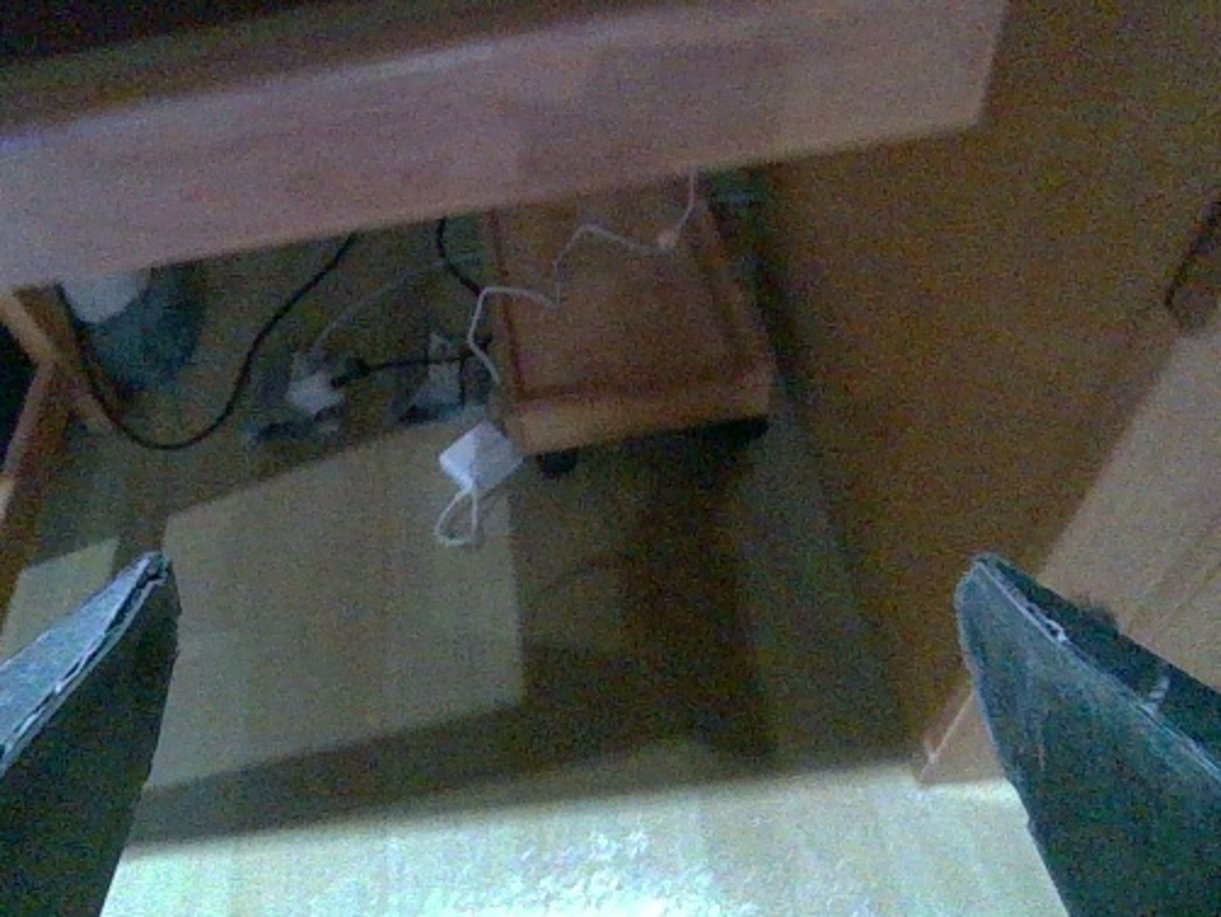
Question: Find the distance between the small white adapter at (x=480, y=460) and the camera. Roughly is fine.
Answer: roughly 1.06 meters

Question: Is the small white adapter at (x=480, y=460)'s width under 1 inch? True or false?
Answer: false

